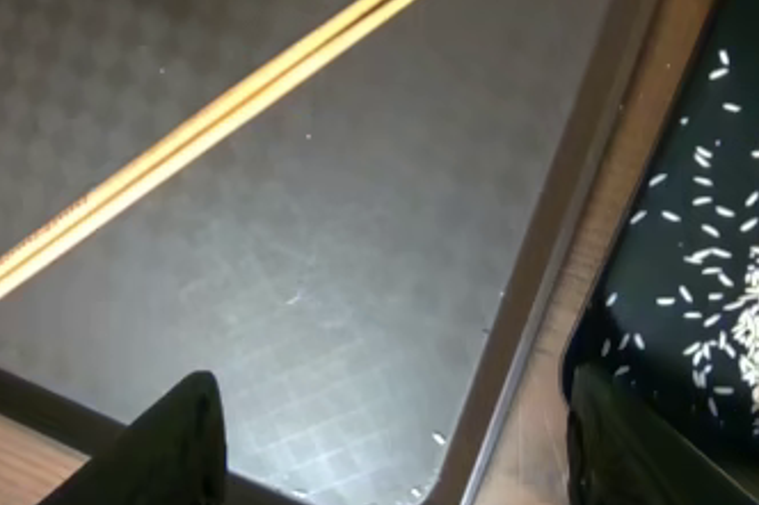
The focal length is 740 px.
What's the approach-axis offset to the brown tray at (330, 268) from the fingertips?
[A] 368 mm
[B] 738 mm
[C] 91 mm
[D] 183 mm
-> [D]
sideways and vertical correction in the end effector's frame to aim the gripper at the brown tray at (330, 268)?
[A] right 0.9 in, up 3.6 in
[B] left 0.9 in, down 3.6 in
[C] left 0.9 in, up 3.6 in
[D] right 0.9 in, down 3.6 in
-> [B]
